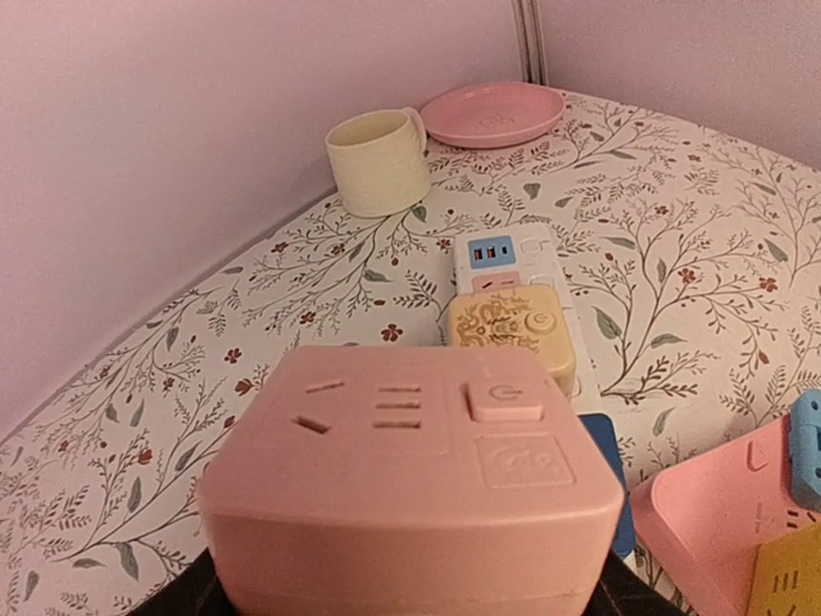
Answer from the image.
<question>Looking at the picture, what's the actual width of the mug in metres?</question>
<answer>0.096</answer>
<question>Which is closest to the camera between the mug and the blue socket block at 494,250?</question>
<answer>blue socket block</answer>
